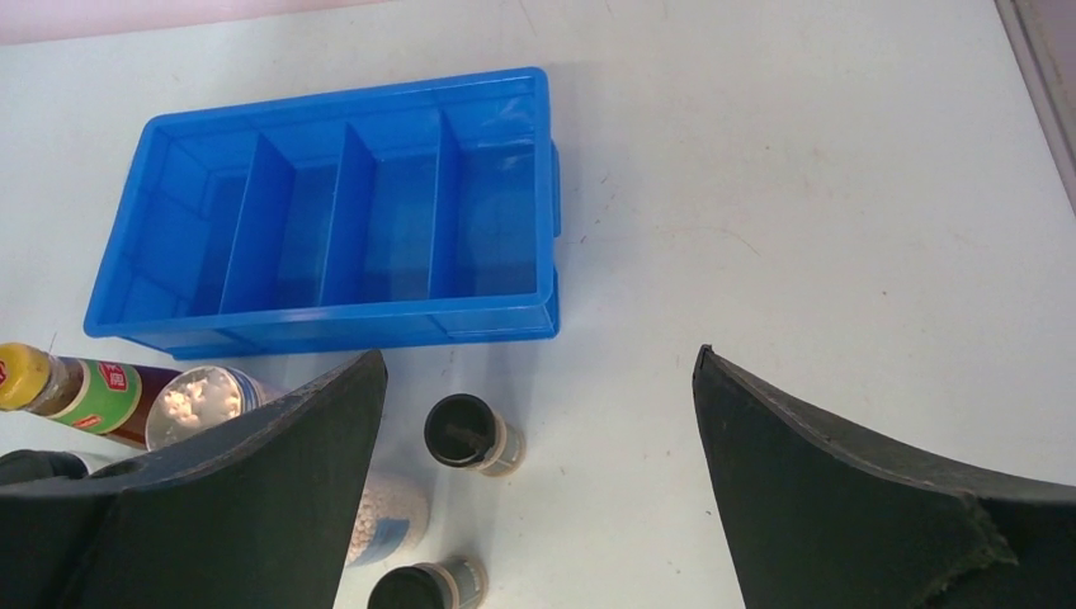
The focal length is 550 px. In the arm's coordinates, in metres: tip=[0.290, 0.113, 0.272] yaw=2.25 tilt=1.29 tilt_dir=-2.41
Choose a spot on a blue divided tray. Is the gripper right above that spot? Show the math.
Blue divided tray: pixel (338, 218)
Going straight down, the gripper lands at: (600, 468)
Offset right in the image ~ -0.196 m
Offset up in the image ~ 0.187 m
Image right, in the arm's axes = (cos(yaw), sin(yaw)) = (cos(2.25), sin(2.25)) = (-0.628, 0.778)
Image up, in the arm's axes = (-sin(yaw), cos(yaw)) = (-0.778, -0.628)
Move = offset right * image right + offset up * image up = -0.196 * (-0.628, 0.778) + 0.187 * (-0.778, -0.628) = (-0.022, -0.270) m
Target = tip + move = (0.290, 0.113) + (-0.022, -0.270) = (0.268, -0.157) m
Length of the move = sqrt((-0.022)**2 + (-0.270)**2) = 0.271 m
Lined up (within 0.02 m)? 0.271 >= 0.02, so no
